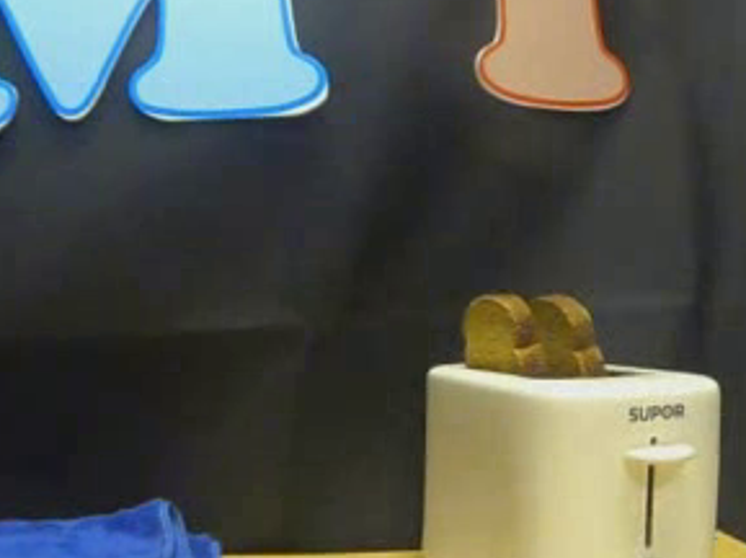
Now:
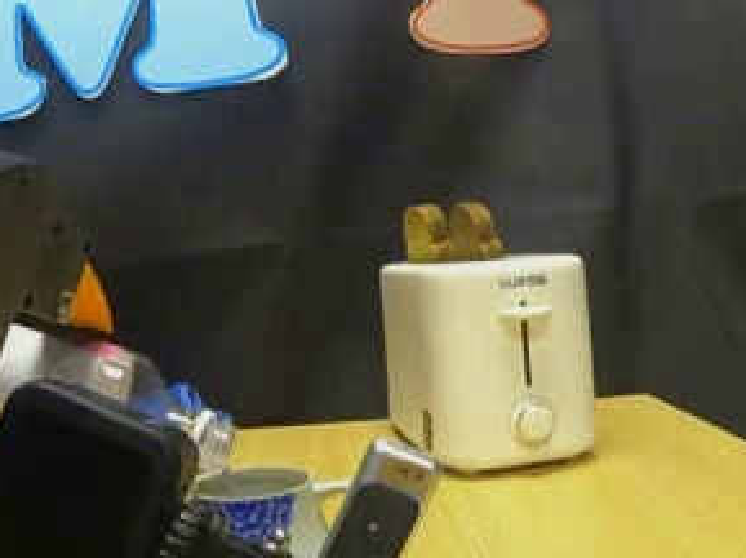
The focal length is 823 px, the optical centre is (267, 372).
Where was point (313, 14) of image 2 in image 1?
[359, 41]
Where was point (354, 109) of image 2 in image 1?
[399, 164]
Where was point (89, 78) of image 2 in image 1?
[72, 95]
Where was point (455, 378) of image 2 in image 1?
[554, 532]
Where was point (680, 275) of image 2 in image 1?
out of view
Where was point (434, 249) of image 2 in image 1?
[516, 355]
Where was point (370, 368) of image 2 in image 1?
[398, 491]
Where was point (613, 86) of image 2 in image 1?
[695, 161]
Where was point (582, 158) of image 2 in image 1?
[658, 245]
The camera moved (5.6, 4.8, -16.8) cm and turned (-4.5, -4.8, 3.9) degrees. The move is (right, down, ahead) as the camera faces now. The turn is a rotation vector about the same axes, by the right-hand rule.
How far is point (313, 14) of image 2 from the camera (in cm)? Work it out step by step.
Match in image 1: (359, 41)
Lens distortion: too large to triangulate
Estimated depth ≈ 73.8 cm
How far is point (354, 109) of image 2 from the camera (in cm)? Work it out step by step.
Match in image 1: (399, 164)
Lens distortion: too large to triangulate
Estimated depth ≈ 75.1 cm
